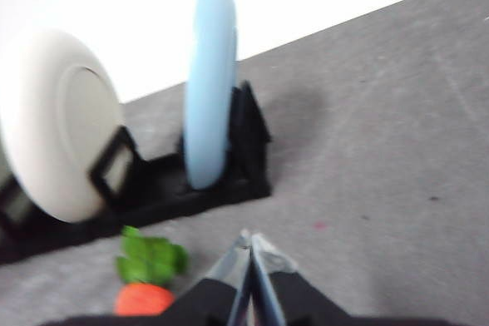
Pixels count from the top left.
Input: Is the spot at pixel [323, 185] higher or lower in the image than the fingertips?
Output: Higher
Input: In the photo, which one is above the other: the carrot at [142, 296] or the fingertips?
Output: The fingertips
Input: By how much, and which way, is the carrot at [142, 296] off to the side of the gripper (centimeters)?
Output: 7.8 cm to the left
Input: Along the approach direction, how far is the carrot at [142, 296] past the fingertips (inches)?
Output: Approx. 4.1 in
